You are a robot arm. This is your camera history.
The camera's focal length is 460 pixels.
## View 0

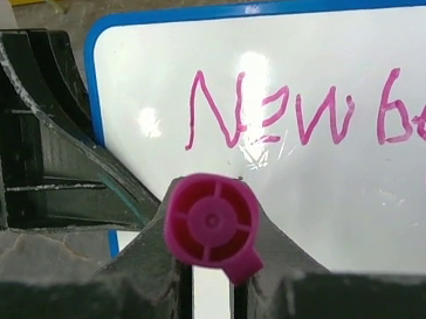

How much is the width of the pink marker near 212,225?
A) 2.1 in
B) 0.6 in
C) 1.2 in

B

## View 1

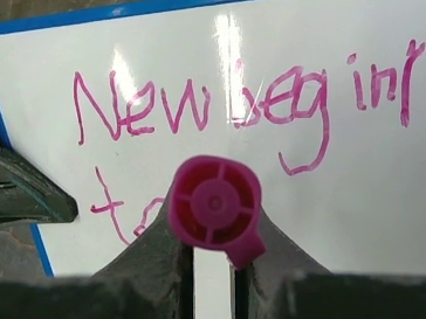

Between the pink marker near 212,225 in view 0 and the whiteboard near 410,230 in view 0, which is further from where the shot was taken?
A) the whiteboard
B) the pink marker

A

